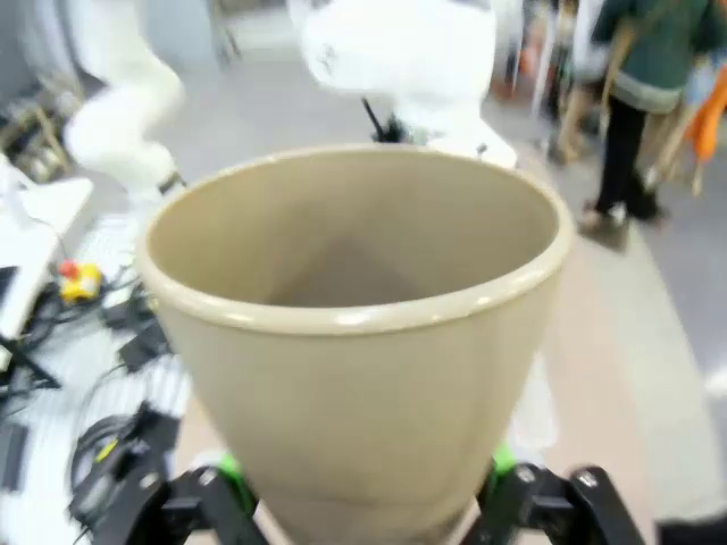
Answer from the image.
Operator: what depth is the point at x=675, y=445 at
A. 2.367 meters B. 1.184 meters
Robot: B
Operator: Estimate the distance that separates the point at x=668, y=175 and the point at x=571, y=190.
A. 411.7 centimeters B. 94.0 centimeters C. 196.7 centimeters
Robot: B
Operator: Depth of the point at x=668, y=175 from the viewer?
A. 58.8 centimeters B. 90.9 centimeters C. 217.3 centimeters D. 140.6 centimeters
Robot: C
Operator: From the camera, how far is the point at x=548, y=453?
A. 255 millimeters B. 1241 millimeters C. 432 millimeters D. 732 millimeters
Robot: C
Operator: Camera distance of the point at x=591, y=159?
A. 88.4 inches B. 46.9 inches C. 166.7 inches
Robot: A
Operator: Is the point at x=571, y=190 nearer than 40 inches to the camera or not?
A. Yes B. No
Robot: B
